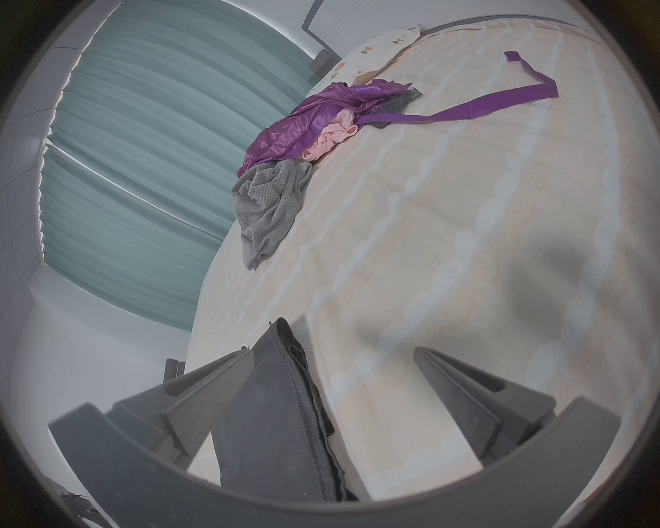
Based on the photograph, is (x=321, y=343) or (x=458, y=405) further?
(x=321, y=343)

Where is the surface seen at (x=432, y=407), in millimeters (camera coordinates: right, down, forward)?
(58, 80, 74)

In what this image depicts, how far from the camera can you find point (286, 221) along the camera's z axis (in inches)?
11.91

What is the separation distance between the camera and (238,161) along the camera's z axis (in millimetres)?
1184

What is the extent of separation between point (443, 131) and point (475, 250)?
144 millimetres

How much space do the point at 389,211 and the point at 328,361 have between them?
0.145 meters

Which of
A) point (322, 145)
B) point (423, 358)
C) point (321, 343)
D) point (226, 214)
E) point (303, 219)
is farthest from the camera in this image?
point (226, 214)

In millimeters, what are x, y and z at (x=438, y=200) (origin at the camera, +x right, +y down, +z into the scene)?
(87, -51, 124)

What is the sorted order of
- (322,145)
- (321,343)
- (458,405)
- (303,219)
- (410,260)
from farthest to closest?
(322,145), (303,219), (321,343), (410,260), (458,405)

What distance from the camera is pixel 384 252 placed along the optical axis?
14.5cm

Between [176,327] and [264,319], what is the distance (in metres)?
2.779

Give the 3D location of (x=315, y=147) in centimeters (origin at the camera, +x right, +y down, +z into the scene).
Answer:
(-3.1, -25.0, 34.0)

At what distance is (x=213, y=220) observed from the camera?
1376 mm

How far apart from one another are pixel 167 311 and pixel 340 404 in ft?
8.877

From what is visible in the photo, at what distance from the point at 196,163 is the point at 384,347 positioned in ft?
5.417

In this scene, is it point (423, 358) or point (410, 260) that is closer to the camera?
point (423, 358)

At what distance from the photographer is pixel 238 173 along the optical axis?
0.393 m

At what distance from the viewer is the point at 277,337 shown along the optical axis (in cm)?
16.0

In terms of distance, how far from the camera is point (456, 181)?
11.7 centimetres

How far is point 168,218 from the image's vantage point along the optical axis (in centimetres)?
119.5

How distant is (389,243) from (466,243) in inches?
2.42

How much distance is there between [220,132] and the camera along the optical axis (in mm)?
1000

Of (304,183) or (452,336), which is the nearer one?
(452,336)
